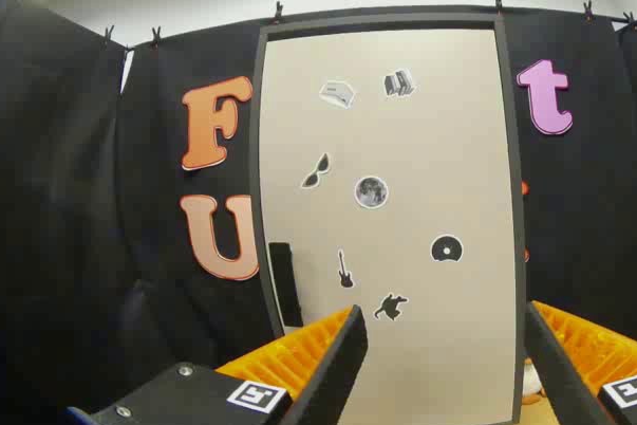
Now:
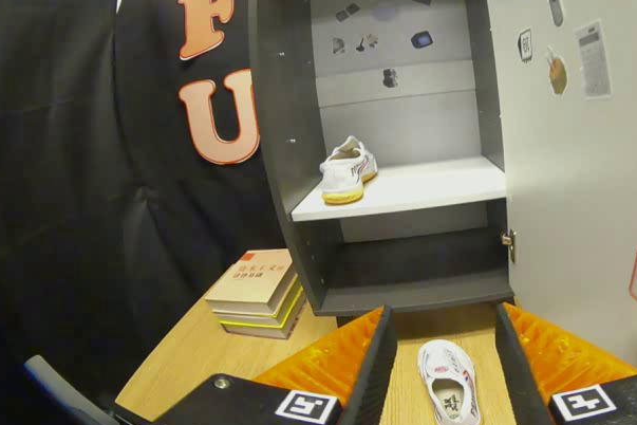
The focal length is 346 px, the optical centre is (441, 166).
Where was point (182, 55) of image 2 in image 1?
[184, 164]
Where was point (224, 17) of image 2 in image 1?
[227, 132]
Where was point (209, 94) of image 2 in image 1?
[211, 211]
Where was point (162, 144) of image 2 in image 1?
[161, 242]
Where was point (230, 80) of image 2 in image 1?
[232, 203]
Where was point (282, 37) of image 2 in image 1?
hidden
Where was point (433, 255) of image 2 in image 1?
hidden
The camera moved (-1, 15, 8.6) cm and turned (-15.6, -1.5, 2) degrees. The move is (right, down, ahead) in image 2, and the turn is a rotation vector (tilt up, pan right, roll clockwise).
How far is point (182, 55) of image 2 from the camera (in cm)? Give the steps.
Same point in image 1: (184, 164)
Lens distortion: too large to triangulate
Depth ≈ 71.7 cm
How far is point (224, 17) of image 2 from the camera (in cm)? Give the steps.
Same point in image 1: (227, 132)
Lens distortion: too large to triangulate
Depth ≈ 71.5 cm
